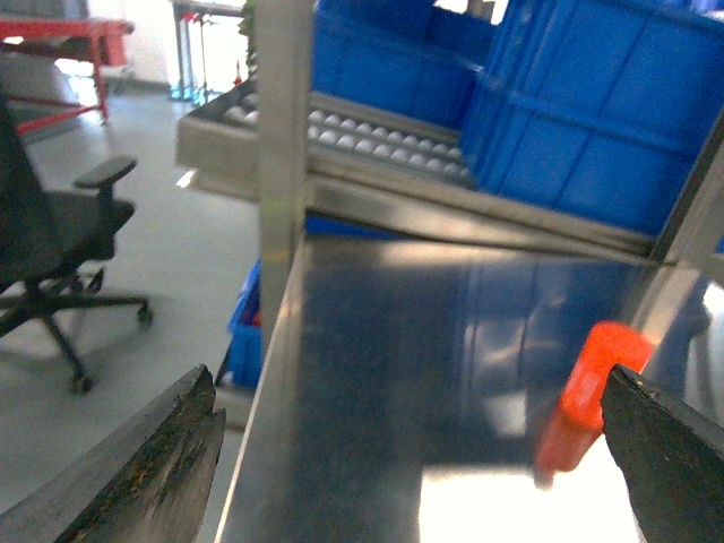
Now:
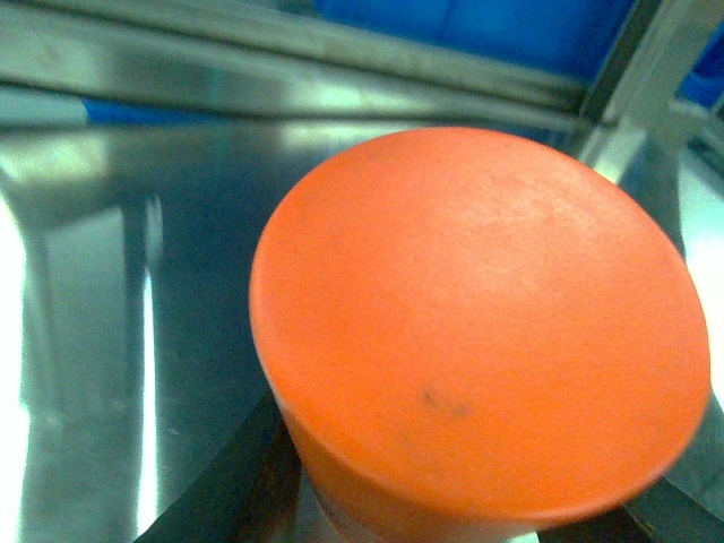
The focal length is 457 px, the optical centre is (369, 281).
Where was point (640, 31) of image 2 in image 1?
[687, 209]
